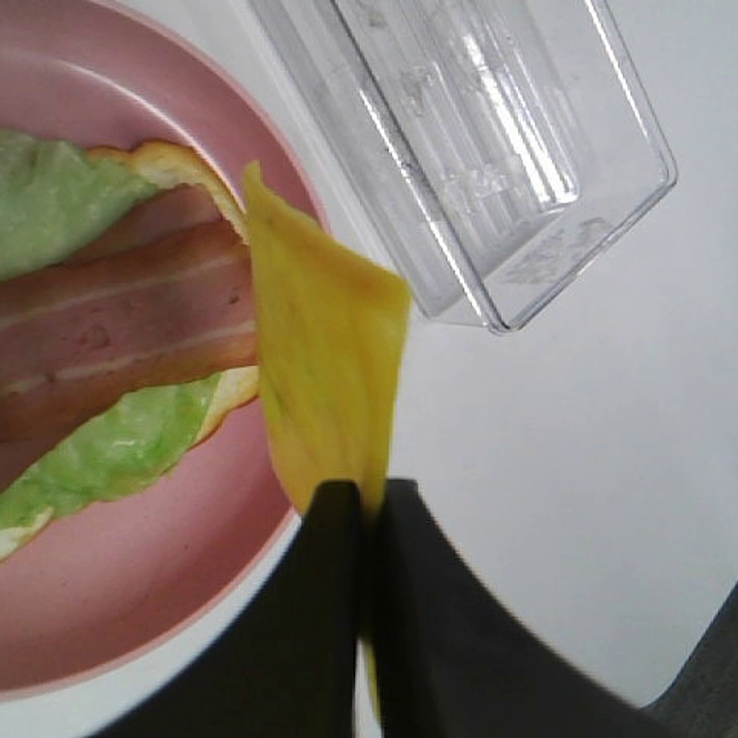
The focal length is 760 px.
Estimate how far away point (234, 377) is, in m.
0.257
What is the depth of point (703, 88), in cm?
45.4
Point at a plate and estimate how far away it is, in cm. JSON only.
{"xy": [120, 575], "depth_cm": 25.2}
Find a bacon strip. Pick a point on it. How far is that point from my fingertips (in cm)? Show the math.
Where the fingertips would meet: at (360, 535), depth ≈ 12.1 cm
Bacon strip: at (28, 354), depth ≈ 22.0 cm
Forward = object depth − fingertip depth = 22.0 − 12.1 = 9.9 cm
Right of the fingertips ≈ -9.6 cm
Down from the fingertips ≈ -2.6 cm
Distance = √(forward² + right² + down²) = √(9.9² + (-9.6)² + (-2.6)²) = 14.0 cm
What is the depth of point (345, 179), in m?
0.318
